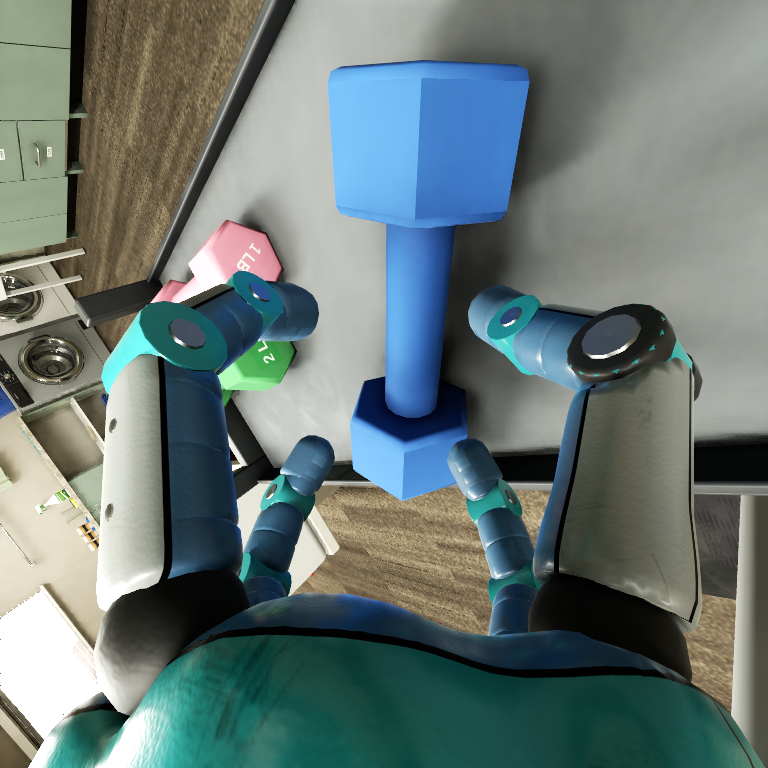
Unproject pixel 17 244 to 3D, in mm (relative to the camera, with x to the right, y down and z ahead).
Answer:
(-2398, -913, 2504)

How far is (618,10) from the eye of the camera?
11.4 cm

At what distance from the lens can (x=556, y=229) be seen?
0.498 feet

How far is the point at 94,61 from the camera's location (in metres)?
1.616

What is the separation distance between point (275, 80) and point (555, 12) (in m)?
0.145

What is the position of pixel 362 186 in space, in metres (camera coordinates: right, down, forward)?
(-0.007, -0.066, 0.128)

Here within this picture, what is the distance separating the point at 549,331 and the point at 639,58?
10.8 centimetres

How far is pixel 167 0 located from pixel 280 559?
177.9 centimetres

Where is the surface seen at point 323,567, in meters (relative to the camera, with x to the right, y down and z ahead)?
(-0.436, 1.323, 2.759)

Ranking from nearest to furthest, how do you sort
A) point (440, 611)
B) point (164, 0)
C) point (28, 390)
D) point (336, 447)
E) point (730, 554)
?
point (336, 447) < point (730, 554) < point (164, 0) < point (440, 611) < point (28, 390)

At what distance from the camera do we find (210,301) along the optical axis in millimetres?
74

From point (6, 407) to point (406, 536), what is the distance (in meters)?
3.835

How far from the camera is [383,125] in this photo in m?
0.113

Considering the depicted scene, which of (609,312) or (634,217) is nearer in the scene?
(609,312)

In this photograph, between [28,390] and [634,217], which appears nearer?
[634,217]

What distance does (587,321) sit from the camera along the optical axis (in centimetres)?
6.9

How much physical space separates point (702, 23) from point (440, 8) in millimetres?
86

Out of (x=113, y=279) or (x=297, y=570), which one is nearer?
(x=297, y=570)

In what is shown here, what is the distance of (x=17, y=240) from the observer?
2465mm

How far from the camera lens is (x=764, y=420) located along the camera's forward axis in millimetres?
138

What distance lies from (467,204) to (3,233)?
10.960ft

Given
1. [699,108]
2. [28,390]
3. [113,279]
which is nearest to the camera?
[699,108]

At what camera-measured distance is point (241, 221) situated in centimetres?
27.9
